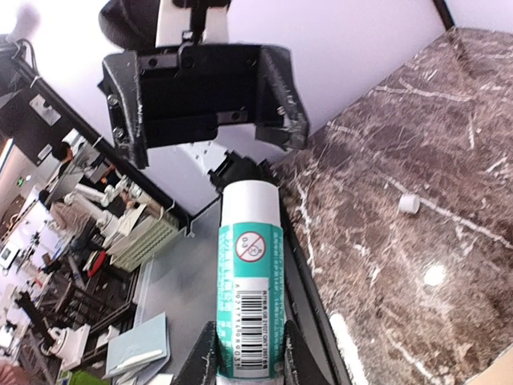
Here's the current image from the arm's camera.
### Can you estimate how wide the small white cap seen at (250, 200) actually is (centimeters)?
2.0 cm

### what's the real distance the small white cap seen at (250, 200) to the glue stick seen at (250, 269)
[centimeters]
2.4 cm

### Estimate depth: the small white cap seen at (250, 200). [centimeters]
9.5 cm

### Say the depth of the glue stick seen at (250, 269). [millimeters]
85 mm

